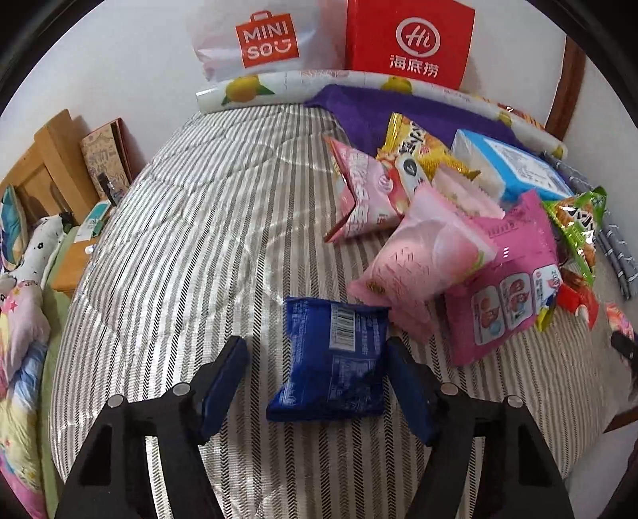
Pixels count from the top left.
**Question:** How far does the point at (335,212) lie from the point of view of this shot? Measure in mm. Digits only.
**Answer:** 178

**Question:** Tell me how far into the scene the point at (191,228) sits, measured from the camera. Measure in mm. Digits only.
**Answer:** 170

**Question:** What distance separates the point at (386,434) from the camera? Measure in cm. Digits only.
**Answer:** 9.7

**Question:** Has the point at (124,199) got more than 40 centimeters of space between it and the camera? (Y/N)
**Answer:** N

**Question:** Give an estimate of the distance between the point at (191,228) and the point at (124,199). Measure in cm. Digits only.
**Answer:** 12.6

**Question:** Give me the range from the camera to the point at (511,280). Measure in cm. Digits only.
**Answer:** 9.6

